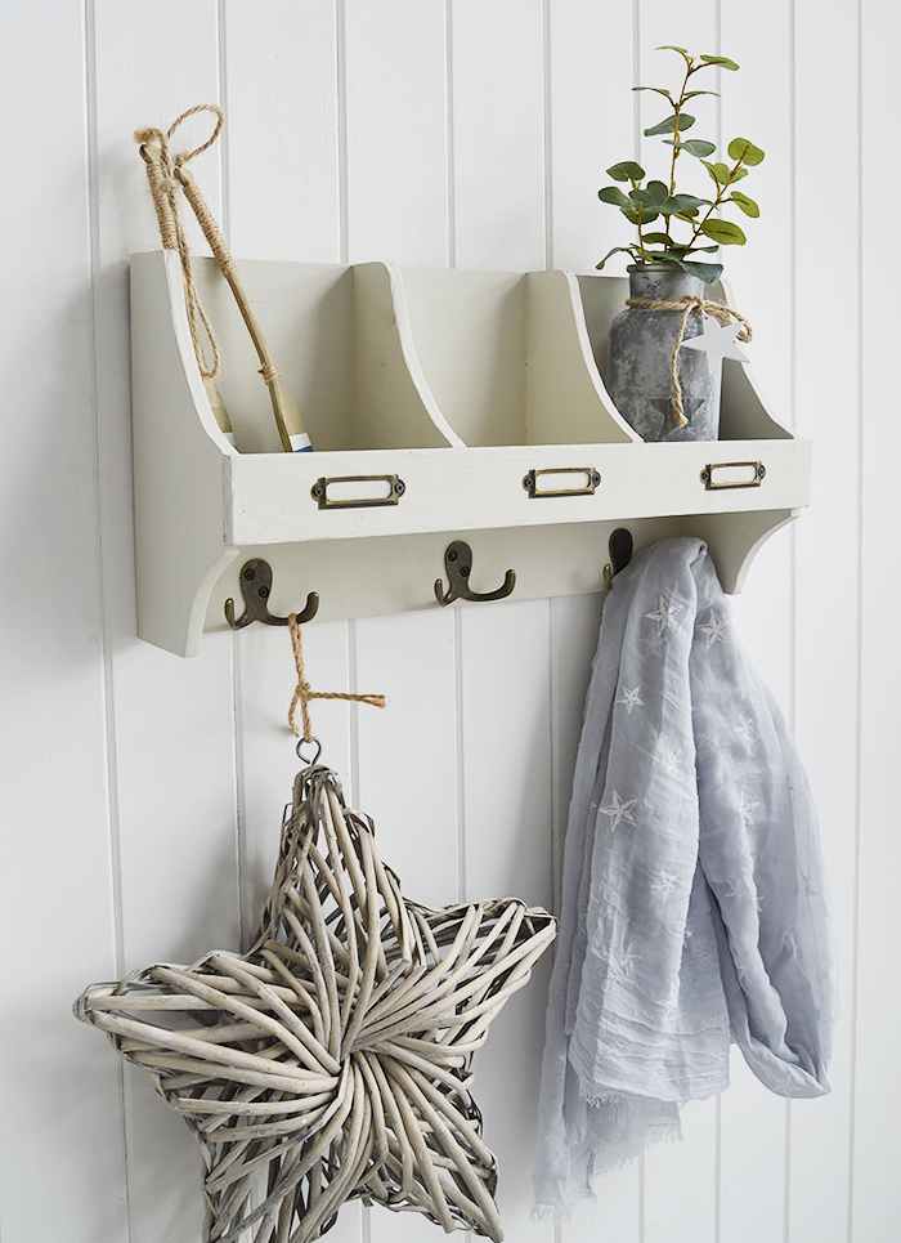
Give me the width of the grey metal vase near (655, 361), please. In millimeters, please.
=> About 74 millimeters.
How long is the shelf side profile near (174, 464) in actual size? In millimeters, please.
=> Looks like 262 millimeters.
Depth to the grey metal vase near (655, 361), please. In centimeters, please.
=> I'd say 131.6 centimeters.
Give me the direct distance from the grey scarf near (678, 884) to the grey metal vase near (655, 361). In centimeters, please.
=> They're about 39.4 centimeters apart.
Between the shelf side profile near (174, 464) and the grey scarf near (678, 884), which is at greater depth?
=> The grey scarf is further.
